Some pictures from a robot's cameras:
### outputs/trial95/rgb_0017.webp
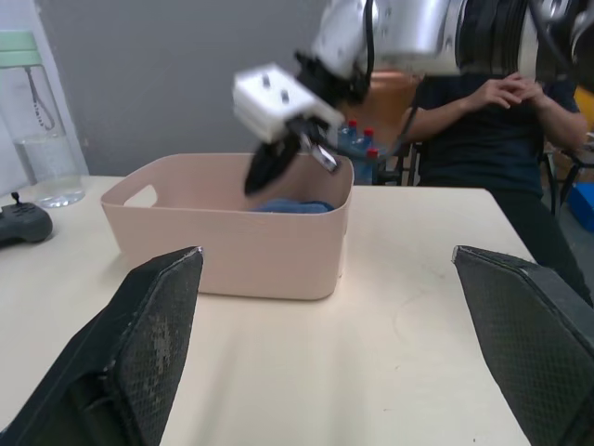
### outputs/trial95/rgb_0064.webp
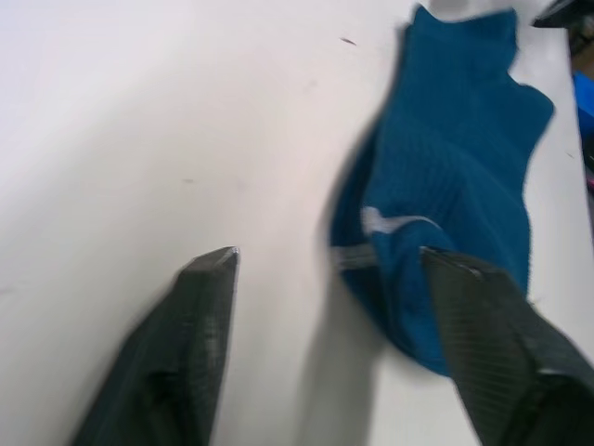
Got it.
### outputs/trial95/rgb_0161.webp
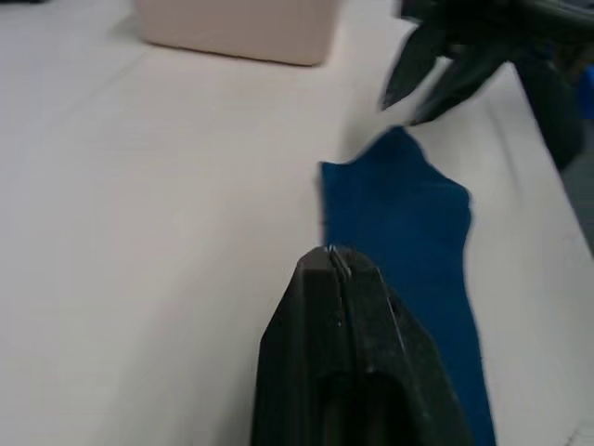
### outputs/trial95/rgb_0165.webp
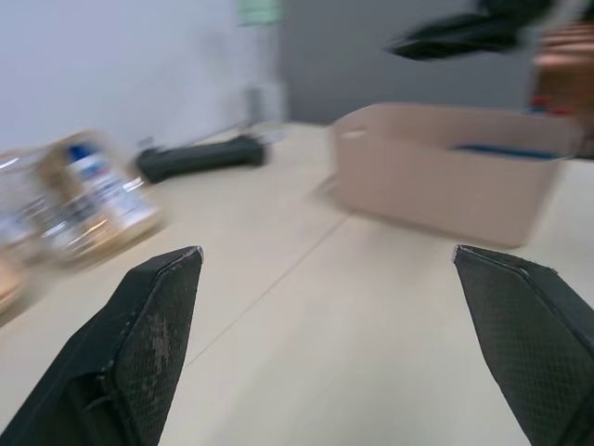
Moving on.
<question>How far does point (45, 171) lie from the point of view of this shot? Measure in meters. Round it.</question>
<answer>0.40 m</answer>
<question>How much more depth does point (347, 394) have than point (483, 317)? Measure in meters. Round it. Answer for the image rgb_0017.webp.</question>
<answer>0.16 m</answer>
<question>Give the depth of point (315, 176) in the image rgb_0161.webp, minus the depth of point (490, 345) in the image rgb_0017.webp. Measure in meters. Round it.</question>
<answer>0.17 m</answer>
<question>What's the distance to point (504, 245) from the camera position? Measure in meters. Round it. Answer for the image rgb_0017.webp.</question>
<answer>0.41 m</answer>
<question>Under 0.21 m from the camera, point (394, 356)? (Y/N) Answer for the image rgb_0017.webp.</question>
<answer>N</answer>
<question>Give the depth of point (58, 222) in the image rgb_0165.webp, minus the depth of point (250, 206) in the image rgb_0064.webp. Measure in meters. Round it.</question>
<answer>0.26 m</answer>
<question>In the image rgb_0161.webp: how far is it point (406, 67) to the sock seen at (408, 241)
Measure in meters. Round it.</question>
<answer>0.09 m</answer>
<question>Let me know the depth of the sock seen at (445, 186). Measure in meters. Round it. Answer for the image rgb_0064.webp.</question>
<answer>0.13 m</answer>
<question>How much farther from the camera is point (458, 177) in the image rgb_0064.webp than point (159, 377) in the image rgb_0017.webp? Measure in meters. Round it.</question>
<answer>0.06 m</answer>
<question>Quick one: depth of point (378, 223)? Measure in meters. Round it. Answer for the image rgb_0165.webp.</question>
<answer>0.42 m</answer>
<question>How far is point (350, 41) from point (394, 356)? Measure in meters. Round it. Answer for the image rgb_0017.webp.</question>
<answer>0.25 m</answer>
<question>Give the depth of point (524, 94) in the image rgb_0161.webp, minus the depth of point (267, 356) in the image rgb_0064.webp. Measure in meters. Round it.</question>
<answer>0.27 m</answer>
